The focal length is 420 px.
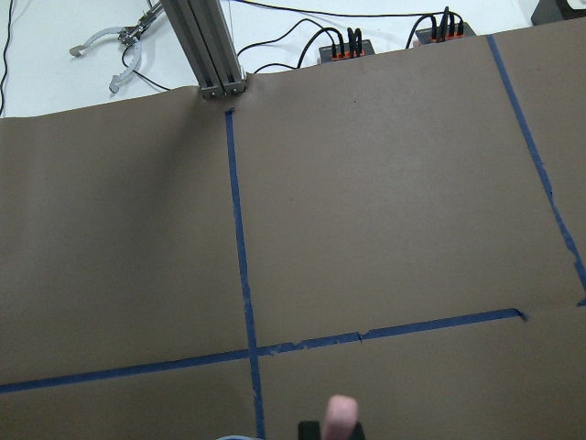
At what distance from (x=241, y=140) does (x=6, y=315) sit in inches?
15.20

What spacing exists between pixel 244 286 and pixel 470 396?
0.929ft

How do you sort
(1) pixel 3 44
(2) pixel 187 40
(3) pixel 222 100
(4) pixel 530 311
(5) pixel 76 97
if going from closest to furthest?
1. (4) pixel 530 311
2. (2) pixel 187 40
3. (3) pixel 222 100
4. (5) pixel 76 97
5. (1) pixel 3 44

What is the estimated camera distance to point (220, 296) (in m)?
0.528

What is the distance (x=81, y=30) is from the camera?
874 millimetres

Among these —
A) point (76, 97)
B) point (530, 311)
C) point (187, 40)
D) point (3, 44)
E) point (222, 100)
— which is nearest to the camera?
point (530, 311)

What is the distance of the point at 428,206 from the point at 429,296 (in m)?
0.115

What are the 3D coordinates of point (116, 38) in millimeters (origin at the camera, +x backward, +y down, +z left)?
(-852, -362, 358)

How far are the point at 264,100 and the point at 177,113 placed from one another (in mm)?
133

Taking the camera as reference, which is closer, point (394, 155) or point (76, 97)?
point (394, 155)

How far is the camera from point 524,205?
0.527 metres

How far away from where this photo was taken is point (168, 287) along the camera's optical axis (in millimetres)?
540

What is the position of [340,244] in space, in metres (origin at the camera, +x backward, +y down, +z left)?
(-0.535, 0.032, -0.058)

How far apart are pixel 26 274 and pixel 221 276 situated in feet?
0.883

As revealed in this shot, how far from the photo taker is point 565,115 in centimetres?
56.5

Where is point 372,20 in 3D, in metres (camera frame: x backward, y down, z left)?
(-0.801, -0.374, -0.148)

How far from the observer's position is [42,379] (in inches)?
20.26

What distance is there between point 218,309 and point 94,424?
19.0 centimetres

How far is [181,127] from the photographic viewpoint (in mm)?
625

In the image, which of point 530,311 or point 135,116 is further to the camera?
point 135,116

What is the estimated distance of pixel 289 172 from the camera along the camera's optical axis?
22.81 inches

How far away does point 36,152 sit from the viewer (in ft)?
2.092
